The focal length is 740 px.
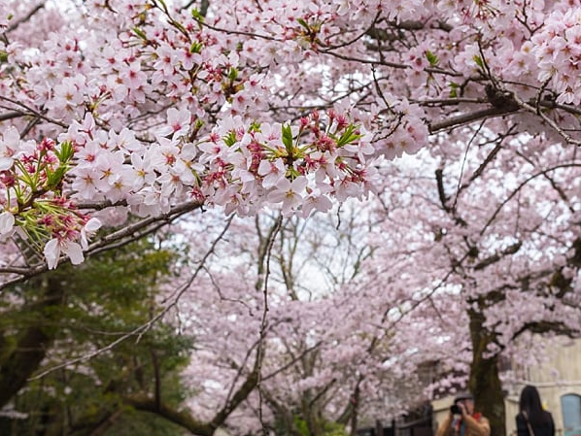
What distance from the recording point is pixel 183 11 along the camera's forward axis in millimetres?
3732

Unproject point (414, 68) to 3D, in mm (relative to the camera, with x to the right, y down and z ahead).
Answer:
(498, -600, 2976)

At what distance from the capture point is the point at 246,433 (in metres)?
29.7

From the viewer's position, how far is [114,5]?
3.63 meters

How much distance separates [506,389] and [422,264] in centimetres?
1339

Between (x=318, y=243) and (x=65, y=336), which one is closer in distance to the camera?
(x=65, y=336)

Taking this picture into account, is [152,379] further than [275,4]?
Yes

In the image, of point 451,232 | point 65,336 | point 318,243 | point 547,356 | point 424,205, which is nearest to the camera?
point 65,336

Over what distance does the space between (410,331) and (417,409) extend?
11.6m

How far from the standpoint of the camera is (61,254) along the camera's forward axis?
1926 millimetres

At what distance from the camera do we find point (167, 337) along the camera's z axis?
9134 mm

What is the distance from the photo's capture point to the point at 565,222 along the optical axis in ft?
33.6

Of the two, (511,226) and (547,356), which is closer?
(511,226)

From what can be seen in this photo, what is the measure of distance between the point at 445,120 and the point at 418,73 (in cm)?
47

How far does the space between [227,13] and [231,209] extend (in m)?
2.00

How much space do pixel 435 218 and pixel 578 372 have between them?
17.4m

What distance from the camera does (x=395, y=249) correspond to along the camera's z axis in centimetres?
1378

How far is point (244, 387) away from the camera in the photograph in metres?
7.92

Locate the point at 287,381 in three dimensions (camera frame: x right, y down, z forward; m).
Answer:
(-0.09, 4.27, 19.40)

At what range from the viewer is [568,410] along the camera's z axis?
26044mm

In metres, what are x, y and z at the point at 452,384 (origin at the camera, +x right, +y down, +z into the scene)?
(3.76, 3.86, 17.13)

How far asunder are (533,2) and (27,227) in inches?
80.6

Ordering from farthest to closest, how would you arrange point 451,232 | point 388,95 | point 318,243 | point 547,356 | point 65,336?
point 318,243 → point 547,356 → point 451,232 → point 65,336 → point 388,95
